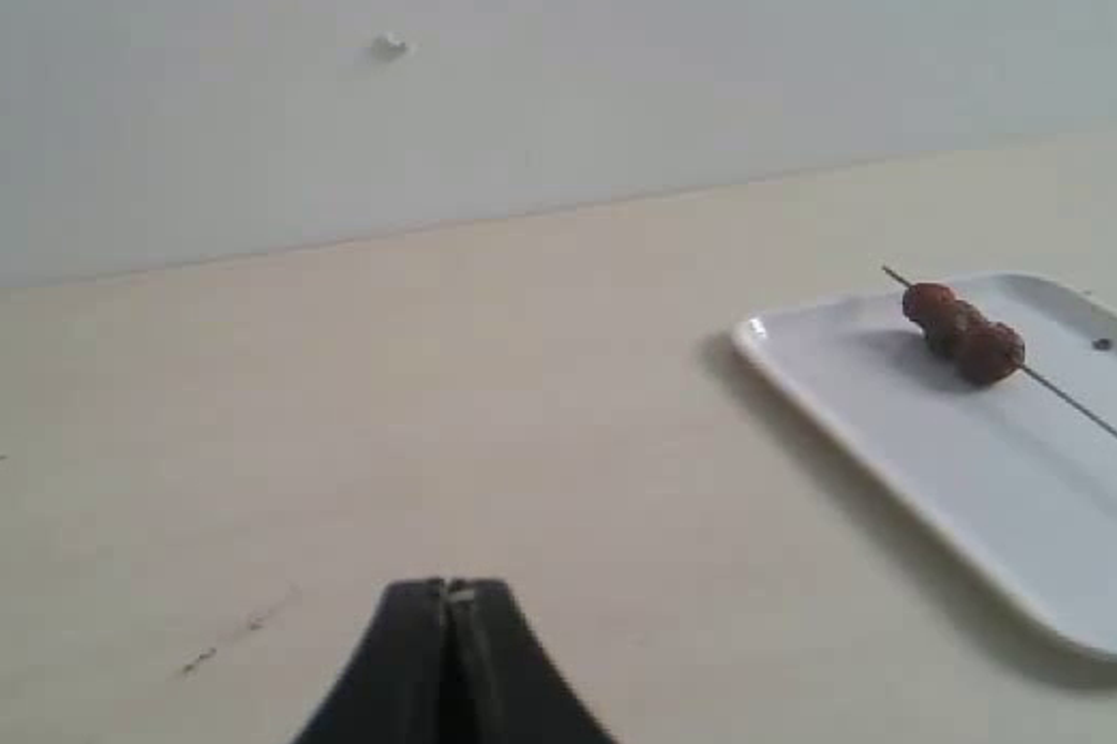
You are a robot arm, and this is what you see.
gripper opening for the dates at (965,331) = 29 mm
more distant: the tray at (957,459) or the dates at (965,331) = the dates
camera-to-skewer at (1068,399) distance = 471 mm
